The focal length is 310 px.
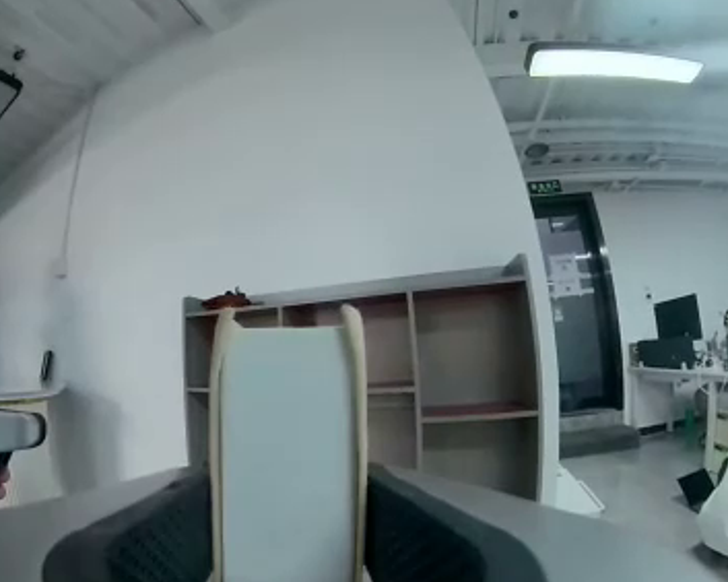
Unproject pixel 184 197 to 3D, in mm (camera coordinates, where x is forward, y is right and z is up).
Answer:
(1026, -658, 371)

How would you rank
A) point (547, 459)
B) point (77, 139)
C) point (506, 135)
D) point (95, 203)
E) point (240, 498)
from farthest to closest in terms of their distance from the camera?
point (77, 139), point (95, 203), point (506, 135), point (547, 459), point (240, 498)

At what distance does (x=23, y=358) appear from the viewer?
1.107m

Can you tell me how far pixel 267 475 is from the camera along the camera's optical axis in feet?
0.281

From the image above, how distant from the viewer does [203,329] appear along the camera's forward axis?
0.846m

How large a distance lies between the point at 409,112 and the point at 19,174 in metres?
2.940

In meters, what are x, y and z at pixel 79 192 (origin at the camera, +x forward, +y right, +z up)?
(1.203, -1.483, 0.575)

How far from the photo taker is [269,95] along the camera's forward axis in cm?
104.0

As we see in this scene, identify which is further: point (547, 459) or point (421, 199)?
point (421, 199)

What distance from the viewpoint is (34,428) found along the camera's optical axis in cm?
12.6

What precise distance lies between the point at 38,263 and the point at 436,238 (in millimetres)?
2086

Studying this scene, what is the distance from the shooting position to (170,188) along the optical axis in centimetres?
105.0

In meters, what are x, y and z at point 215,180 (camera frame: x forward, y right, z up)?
(1.010, -0.517, 0.411)

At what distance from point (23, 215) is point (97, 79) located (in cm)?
109.0

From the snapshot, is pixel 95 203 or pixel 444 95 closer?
pixel 444 95

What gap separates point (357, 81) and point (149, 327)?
114.9 centimetres

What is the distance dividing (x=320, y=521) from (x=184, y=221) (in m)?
1.164

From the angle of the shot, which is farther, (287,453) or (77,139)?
(77,139)

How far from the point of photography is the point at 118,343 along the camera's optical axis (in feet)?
3.188

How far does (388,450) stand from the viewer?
758 mm

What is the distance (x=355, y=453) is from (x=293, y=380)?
0.031 m

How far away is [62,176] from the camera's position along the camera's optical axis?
1282 millimetres

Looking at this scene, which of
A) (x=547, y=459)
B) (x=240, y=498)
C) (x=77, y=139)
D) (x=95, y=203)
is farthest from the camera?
(x=77, y=139)
